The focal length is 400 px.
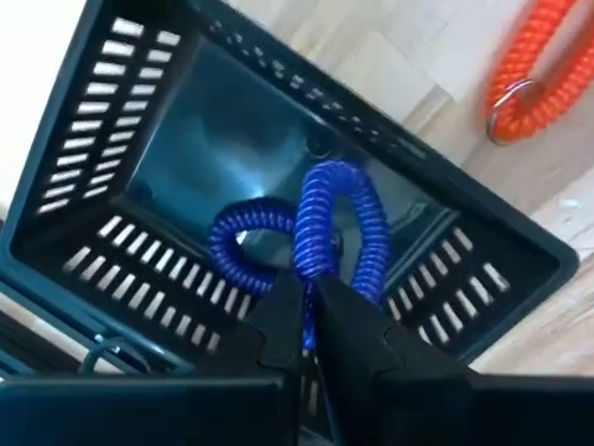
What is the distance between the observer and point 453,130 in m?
0.16

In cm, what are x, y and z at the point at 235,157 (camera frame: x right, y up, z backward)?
(-2.7, 2.8, -17.1)

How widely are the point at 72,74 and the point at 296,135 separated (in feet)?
0.28

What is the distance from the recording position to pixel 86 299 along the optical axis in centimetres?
14.3

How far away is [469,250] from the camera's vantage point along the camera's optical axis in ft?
0.51

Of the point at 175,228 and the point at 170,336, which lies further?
the point at 175,228

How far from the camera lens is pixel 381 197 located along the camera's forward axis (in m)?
0.17

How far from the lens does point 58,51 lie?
159 millimetres

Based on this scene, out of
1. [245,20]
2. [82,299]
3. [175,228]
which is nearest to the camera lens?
[245,20]

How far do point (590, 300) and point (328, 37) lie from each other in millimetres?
163

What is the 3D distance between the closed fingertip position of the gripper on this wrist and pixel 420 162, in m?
0.05

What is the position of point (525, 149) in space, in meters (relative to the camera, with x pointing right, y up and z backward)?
(0.089, 0.029, -0.164)

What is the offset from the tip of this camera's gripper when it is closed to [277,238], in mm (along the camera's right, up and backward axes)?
(-11, 13, -74)

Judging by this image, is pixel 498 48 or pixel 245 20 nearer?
pixel 245 20

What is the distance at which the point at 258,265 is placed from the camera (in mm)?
187

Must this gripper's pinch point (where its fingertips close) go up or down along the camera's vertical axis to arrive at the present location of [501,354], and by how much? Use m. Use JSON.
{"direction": "down", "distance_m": 0.045}

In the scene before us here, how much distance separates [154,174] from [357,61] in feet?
0.32

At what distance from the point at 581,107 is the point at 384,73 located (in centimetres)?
7.4

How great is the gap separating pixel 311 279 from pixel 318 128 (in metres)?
0.08

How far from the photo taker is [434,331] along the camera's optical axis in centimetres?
15.3

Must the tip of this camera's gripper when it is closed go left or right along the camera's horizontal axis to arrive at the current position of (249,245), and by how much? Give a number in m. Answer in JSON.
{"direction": "left", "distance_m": 0.024}

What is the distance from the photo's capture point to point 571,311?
0.19 metres

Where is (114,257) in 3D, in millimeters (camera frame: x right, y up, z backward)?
(-76, -14, -161)

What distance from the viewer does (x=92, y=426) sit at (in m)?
0.03

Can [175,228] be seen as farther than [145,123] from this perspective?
Yes

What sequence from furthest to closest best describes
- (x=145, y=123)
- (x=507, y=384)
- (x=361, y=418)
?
(x=145, y=123)
(x=361, y=418)
(x=507, y=384)

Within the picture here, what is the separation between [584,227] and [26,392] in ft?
0.66
